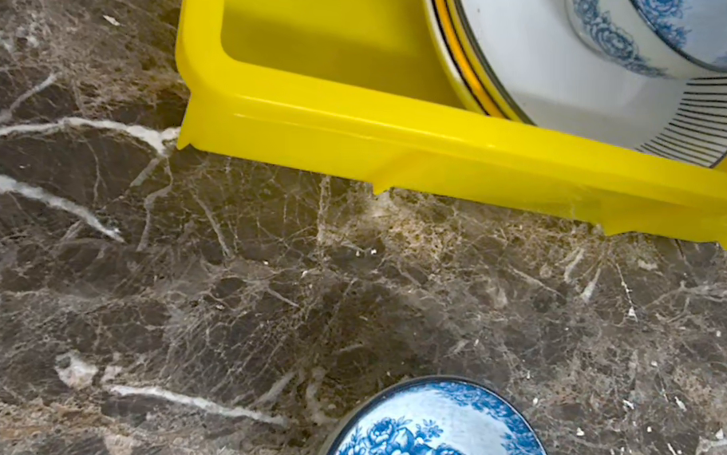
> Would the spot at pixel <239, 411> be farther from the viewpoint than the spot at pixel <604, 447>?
No
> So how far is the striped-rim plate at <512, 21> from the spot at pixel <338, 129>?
164 mm
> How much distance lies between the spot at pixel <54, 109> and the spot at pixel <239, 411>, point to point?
152 mm
